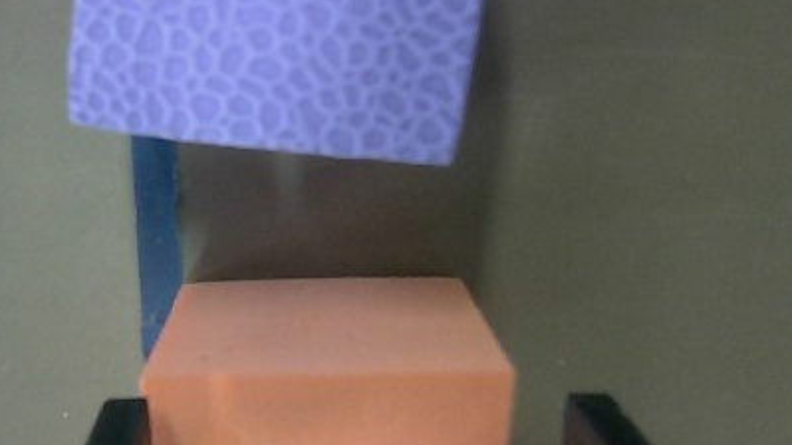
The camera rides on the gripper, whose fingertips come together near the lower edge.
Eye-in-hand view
**Question:** How far laterally do the gripper fingers have to travel to be aligned with the orange block in centimetres? Format: JSON Use signs: + is right.
**Answer:** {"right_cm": -0.5}

**Question:** How much up-down offset separates the orange block from the TCP's approach line in the tool frame in centimetres? Format: JSON Positive means down.
**Answer:** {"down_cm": -0.8}

**Question:** Say the depth of the orange block. (Unit: centimetres) Format: JSON
**Answer:** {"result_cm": 15.0}

